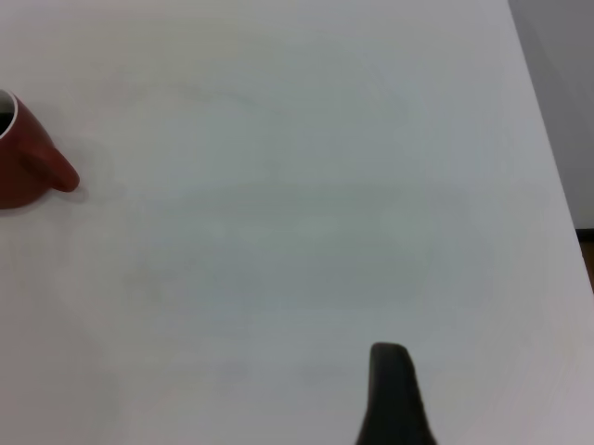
For this image, determine the depth of the spot at pixel (x=320, y=340).
~19.0 in
Say the depth of the spot at pixel (x=219, y=97).
~24.1 in
Estimate the camera's range to the cup @ (x=23, y=162).
~20.0 in
Order the spot at pixel (x=507, y=120) and the spot at pixel (x=191, y=354) by distance to the camera: which is closest?
The spot at pixel (x=191, y=354)
For this image, determine the depth of the spot at pixel (x=549, y=50).
~35.5 in
I want to know how far the spot at pixel (x=342, y=211) is from the camera.
~21.5 in
What distance is the spot at pixel (x=317, y=227) from the camera at?
~21.1 in
